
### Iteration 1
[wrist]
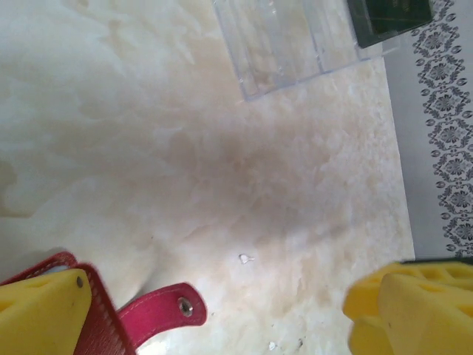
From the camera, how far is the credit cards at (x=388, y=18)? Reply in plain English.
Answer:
From the viewpoint of this photo, the credit cards at (x=388, y=18) are 222 mm away.
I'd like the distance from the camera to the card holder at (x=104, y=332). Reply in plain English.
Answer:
The camera depth at the card holder at (x=104, y=332) is 126 mm.

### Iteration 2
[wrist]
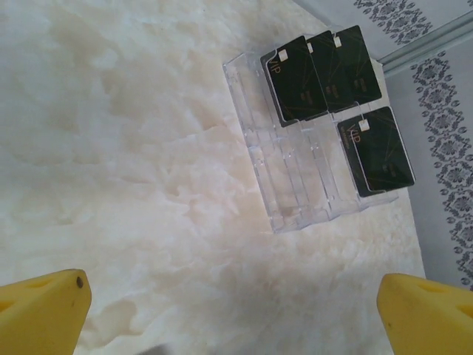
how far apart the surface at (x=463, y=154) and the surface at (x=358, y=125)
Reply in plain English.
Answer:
In the real scene, the surface at (x=463, y=154) and the surface at (x=358, y=125) are separated by 432 mm, point to point.
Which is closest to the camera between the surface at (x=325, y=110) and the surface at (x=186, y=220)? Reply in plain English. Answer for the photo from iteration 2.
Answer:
Looking at the surface at (x=325, y=110) and the surface at (x=186, y=220), what sits nearer the lens is the surface at (x=186, y=220).

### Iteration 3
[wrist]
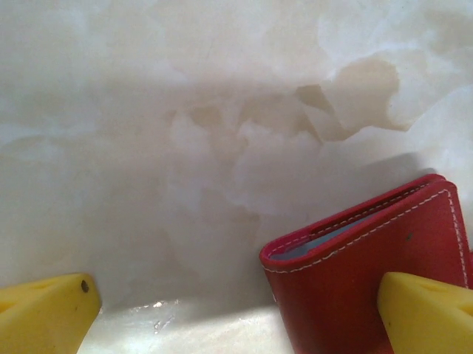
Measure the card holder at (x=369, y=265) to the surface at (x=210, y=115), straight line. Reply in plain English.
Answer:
The card holder at (x=369, y=265) and the surface at (x=210, y=115) sit about 69 mm from each other.
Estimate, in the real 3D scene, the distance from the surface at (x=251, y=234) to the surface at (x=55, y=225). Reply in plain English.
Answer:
The distance from the surface at (x=251, y=234) to the surface at (x=55, y=225) is 62 mm.

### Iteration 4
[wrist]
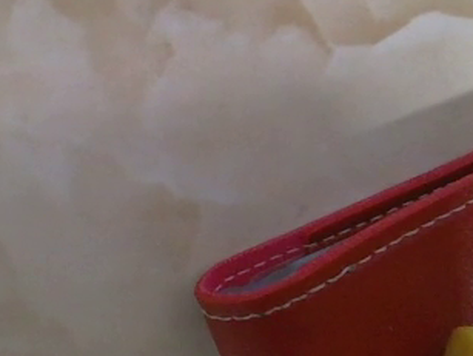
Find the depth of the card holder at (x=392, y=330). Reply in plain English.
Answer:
The card holder at (x=392, y=330) lies at roughly 96 mm from the camera.
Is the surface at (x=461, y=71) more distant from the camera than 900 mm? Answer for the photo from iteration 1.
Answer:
No.
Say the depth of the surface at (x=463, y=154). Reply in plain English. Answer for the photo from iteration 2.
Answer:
The depth of the surface at (x=463, y=154) is 584 mm.
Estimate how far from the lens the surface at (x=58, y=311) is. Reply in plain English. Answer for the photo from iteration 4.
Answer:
The distance between the lens and the surface at (x=58, y=311) is 95 mm.
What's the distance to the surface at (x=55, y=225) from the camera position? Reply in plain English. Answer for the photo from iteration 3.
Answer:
The surface at (x=55, y=225) is at a depth of 88 mm.
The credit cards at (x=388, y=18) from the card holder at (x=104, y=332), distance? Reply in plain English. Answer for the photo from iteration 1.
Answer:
The 3D distance between the credit cards at (x=388, y=18) and the card holder at (x=104, y=332) comes to 278 mm.
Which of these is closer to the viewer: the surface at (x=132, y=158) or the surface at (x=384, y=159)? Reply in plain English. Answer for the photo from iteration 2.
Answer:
Of the surface at (x=132, y=158) and the surface at (x=384, y=159), the one in front from the camera's view is the surface at (x=132, y=158).
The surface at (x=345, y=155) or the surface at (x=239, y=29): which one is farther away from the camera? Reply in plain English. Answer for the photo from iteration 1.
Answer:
Of the two, the surface at (x=345, y=155) and the surface at (x=239, y=29), the farther is the surface at (x=345, y=155).
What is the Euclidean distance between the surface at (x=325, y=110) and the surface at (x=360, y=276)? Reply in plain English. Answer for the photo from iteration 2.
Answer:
Straight-line distance, the surface at (x=325, y=110) to the surface at (x=360, y=276): 249 mm.
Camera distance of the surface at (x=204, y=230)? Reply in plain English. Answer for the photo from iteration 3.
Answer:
Along the camera's viewing axis, the surface at (x=204, y=230) is 97 mm out.
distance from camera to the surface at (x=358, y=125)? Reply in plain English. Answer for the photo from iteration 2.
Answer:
The camera sees the surface at (x=358, y=125) at a depth of 312 mm.
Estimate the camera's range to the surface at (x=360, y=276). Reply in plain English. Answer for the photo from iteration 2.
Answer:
Seen from the camera, the surface at (x=360, y=276) lies at a depth of 410 mm.
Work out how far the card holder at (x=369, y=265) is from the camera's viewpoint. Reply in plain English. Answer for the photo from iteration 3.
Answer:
Seen from the camera, the card holder at (x=369, y=265) lies at a depth of 91 mm.
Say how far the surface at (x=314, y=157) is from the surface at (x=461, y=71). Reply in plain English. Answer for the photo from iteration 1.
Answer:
The surface at (x=314, y=157) and the surface at (x=461, y=71) sit about 420 mm from each other.
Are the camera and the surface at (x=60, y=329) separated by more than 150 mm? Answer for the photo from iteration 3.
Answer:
No.
